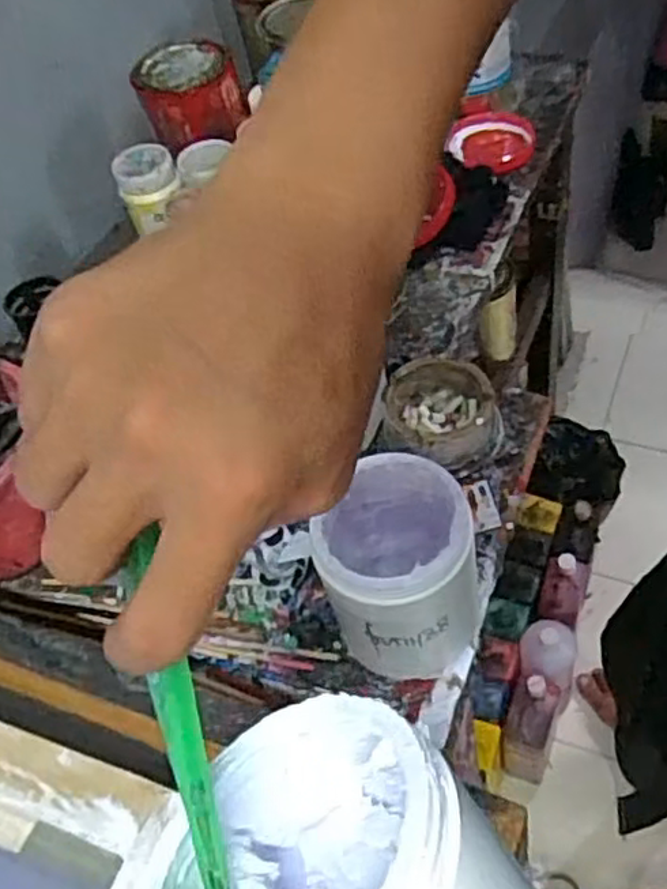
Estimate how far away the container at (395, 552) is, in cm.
55.0
